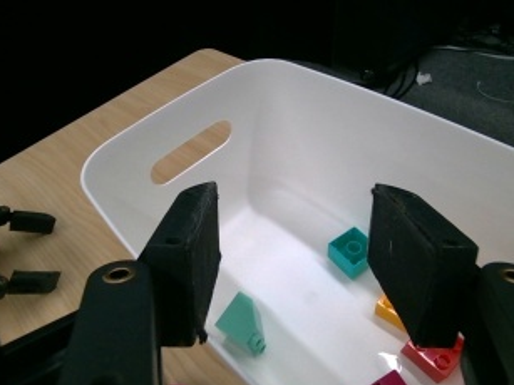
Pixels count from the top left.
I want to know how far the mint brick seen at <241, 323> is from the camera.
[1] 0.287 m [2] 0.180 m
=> 1
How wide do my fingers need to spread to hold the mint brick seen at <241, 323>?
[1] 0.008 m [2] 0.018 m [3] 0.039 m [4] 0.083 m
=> 3
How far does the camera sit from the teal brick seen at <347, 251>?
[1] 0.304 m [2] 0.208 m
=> 1
